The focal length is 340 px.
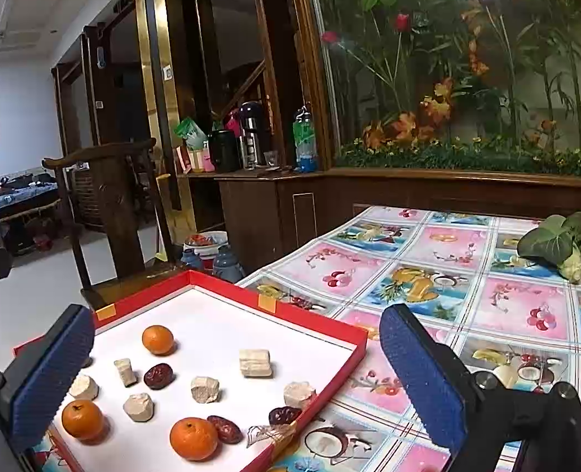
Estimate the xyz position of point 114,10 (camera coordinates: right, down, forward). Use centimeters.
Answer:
(-168.9, -228.1, 251.6)

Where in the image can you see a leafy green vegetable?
[562,242]

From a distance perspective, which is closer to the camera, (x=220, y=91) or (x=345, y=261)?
(x=345, y=261)

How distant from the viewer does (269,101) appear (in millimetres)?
1642

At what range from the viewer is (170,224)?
2.316 m

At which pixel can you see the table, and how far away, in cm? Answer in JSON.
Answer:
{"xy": [515, 322], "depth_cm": 31.0}

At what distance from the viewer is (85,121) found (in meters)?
3.777

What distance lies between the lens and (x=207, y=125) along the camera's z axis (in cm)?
218.3

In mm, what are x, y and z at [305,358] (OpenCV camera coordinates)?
(17, 116, 309)

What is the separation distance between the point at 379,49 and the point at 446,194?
26.71 inches

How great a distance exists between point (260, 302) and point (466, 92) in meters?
1.229

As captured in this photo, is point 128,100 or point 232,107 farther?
point 128,100

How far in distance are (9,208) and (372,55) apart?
3.568 m

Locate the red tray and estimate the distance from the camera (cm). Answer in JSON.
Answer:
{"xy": [311, 405], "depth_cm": 22.6}

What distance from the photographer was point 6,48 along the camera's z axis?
2.877 meters

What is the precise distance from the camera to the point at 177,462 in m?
0.192

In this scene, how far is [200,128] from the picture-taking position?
2136mm

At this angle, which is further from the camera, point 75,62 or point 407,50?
point 75,62

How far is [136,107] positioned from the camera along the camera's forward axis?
392.9 centimetres

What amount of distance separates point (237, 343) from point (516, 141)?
51.31 inches
